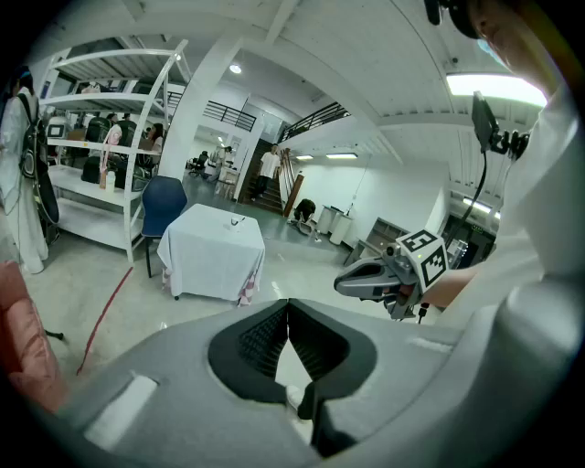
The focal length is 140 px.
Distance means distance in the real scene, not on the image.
* **Euclidean distance the spot at (318, 265) to the spot at (187, 273):** 2.3 m
* **the spot at (187, 273) distance to camera:** 0.8 m
* **the spot at (308, 193) to the spot at (357, 140) dist:** 2.8 m
* **larger camera distance the spot at (287, 239) or the spot at (372, 169):** The spot at (372, 169)
* **which farther the spot at (360, 213) or the spot at (308, 193):** The spot at (308, 193)
* **the spot at (357, 140) depth estimate:** 2.9 m
* **the spot at (318, 265) range from camera:** 2.7 m
